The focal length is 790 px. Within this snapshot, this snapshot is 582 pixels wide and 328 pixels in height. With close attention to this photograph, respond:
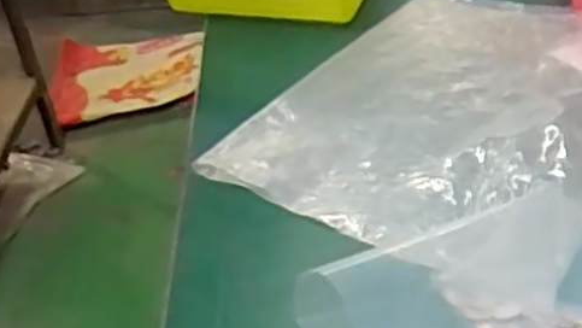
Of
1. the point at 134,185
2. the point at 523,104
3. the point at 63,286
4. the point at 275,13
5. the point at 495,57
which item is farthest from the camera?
the point at 134,185

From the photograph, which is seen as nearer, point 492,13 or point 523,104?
point 523,104

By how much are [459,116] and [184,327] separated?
319mm

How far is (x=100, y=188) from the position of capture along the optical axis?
77.43 inches

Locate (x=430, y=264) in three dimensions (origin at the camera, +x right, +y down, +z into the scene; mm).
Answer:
(98, 70, 549)

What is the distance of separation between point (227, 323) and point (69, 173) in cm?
152.7

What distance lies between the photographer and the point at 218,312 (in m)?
0.541

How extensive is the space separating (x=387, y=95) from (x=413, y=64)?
0.063 meters

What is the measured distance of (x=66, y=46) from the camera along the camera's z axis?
2638mm

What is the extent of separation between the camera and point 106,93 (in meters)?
2.249

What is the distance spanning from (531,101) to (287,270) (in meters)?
0.290

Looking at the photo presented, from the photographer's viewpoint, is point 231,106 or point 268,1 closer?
point 231,106

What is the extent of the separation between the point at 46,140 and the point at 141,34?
761 mm

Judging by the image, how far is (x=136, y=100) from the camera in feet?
7.100

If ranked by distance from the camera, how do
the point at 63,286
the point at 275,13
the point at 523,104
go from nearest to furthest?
the point at 523,104
the point at 275,13
the point at 63,286

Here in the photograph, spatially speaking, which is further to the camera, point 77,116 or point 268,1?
point 77,116

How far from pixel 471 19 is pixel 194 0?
0.309 meters

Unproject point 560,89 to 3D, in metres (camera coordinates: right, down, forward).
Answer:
(0.248, -0.068, 0.712)

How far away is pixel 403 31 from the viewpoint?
0.845 meters

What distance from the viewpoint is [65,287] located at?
1.725m

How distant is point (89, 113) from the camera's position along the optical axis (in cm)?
214.4

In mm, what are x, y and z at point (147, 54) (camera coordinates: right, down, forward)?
(-425, -325, 2385)

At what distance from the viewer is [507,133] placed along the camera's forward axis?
0.660 m
